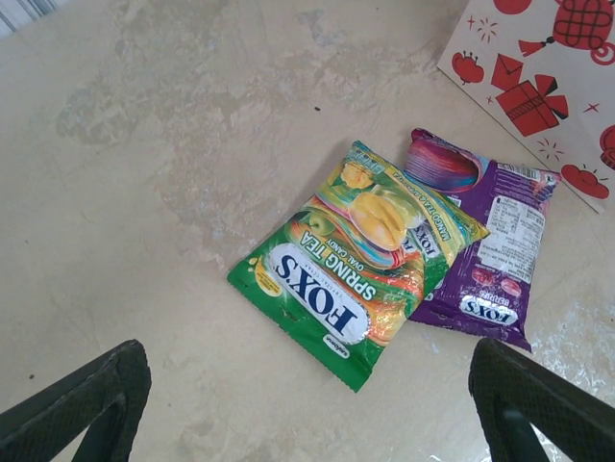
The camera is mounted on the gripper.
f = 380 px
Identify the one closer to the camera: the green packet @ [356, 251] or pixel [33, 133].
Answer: The green packet @ [356, 251]
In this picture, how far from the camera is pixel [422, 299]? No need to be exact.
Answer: About 11 inches
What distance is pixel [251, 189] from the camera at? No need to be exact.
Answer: About 14 inches
